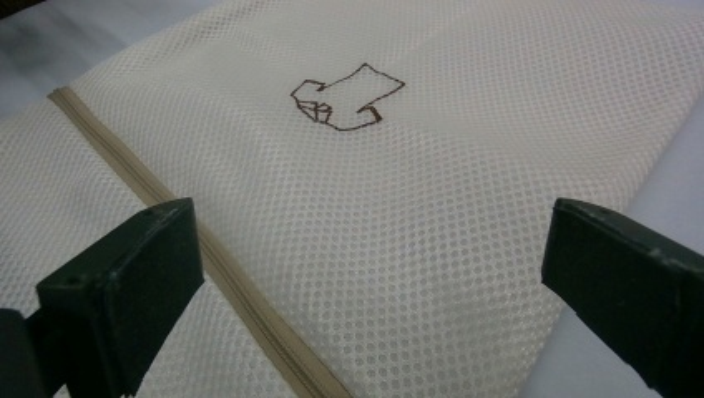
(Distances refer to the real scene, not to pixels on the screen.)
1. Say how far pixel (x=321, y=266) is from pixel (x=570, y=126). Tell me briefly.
~149 millimetres
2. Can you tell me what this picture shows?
A white mesh laundry bag with a tan zipper and a brown stitched shirt outline lies on a pale surface, with dark gripper fingers at either side.
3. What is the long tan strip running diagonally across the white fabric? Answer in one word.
Zipper
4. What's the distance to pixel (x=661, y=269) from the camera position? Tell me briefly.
62 millimetres or so.
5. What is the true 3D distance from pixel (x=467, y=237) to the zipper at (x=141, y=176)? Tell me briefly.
Just about 170 millimetres.
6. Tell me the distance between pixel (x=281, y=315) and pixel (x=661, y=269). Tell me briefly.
Just about 122 millimetres.
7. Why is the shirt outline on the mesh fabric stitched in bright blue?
The shirt outline is actually brown, not bright blue.
